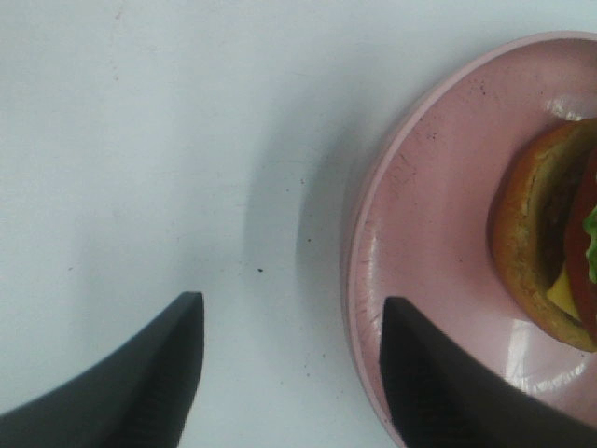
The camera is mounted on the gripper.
distance camera the pink dish seen at column 420, row 253
1) 32.1 centimeters 2) 20.2 centimeters
Answer:
2)
Measure the straight-line distance from the pink dish seen at column 420, row 253 to point column 479, row 217.
1) 0.7 centimeters 2) 1.6 centimeters 3) 3.3 centimeters 4) 7.1 centimeters
Answer:
3)
Guess how far point column 449, row 299 is from the lens.
1) 20.9 centimeters 2) 44.1 centimeters 3) 9.9 centimeters
Answer:
1)
Can you tell if point column 158, row 58 is closer to the camera than point column 481, row 413?
1) No 2) Yes
Answer:
1)
How far away does point column 92, row 201 sit from the point where this was shot?
1) 11.4 centimeters 2) 16.8 centimeters 3) 7.8 centimeters
Answer:
2)
